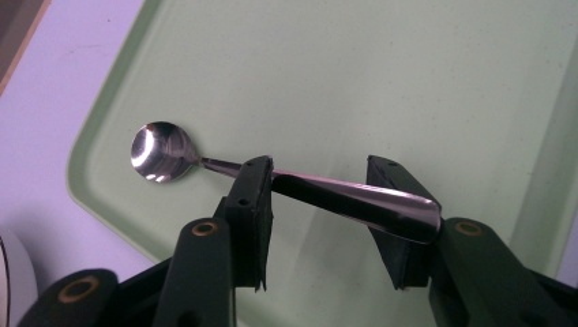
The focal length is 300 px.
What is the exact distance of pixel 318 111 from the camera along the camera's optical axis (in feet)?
0.48

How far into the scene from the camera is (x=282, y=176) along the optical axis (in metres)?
0.10

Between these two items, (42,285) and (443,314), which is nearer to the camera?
(443,314)

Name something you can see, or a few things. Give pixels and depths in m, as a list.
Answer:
- spoon (160,150): 0.175 m

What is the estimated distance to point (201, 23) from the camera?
7.96 inches

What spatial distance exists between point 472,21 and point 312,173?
0.10 metres

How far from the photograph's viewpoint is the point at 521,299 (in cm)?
4.9

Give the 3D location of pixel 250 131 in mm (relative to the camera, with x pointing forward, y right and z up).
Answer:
(161, -21, 17)

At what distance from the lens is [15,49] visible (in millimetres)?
1081

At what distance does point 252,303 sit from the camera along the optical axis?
0.13 metres

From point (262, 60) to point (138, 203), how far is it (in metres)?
0.12

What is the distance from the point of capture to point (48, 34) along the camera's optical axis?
1.009ft

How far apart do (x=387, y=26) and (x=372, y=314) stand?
5.06 inches

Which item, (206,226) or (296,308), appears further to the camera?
(296,308)

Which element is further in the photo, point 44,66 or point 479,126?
point 44,66

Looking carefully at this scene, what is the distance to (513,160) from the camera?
4.21 inches

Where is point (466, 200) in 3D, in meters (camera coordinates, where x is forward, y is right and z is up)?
(0.110, 0.066, -0.014)
